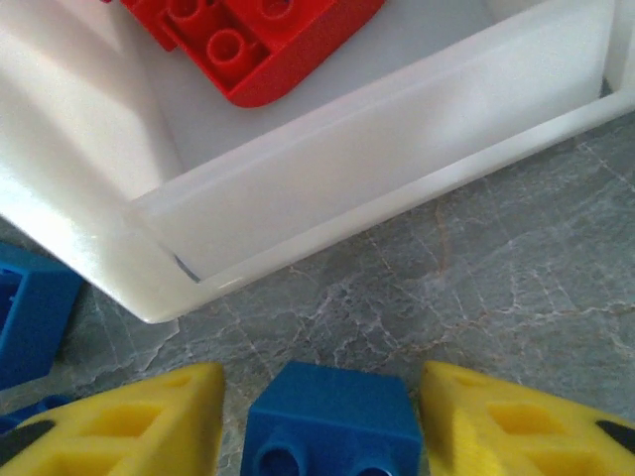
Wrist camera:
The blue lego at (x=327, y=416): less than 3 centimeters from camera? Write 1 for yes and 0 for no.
0
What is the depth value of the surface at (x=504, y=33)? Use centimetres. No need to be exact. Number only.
6
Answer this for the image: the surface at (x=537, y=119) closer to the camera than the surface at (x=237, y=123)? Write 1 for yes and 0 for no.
1
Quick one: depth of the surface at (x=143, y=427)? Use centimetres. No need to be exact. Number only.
7
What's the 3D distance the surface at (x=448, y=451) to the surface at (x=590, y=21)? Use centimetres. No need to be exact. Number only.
8
